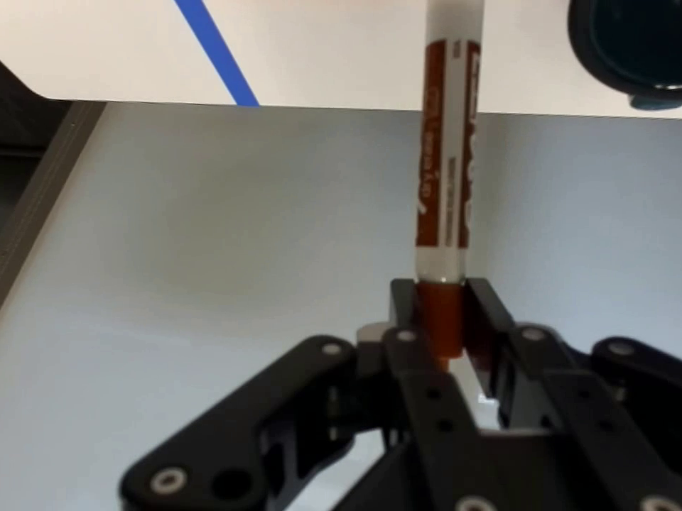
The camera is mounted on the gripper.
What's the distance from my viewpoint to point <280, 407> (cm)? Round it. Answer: 10 cm.
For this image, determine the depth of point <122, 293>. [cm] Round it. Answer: 115 cm.
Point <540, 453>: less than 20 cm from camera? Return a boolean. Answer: True
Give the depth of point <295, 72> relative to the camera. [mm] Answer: 410 mm.
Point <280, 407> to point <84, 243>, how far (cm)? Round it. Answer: 129 cm.
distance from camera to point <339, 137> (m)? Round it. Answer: 1.15 m.
